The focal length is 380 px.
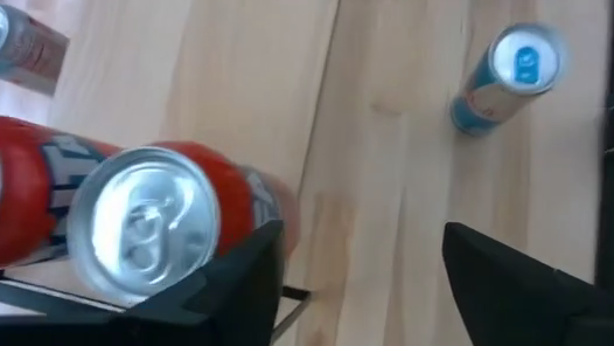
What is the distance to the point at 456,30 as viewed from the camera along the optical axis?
1.282 ft

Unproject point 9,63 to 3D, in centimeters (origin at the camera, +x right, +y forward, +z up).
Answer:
(-26.2, 34.8, 9.7)

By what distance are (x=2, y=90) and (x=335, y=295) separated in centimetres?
46.6

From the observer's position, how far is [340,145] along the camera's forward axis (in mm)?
398

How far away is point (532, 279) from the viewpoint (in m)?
0.07

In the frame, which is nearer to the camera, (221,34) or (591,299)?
(591,299)

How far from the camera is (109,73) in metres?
0.28

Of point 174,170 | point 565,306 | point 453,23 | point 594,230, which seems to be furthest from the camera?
point 453,23

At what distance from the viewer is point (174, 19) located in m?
0.28

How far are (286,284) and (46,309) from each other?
0.677 feet

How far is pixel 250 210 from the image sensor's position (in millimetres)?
145

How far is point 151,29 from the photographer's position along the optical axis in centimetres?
28.3

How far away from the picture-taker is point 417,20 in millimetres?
400

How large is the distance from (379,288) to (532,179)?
7.33 inches

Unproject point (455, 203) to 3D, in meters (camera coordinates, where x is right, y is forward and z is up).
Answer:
(0.149, 0.370, -0.031)

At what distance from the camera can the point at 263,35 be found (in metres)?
0.27

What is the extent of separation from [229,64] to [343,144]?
0.543 feet

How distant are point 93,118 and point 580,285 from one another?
0.30 metres

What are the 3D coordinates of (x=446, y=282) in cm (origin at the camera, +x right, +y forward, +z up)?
(13.7, 36.3, -10.7)

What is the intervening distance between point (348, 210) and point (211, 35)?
21.0 centimetres

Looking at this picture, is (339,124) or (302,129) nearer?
(302,129)

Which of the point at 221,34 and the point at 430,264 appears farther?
the point at 430,264

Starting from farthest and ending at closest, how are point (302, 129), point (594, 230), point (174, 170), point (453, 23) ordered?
point (453, 23) → point (594, 230) → point (302, 129) → point (174, 170)
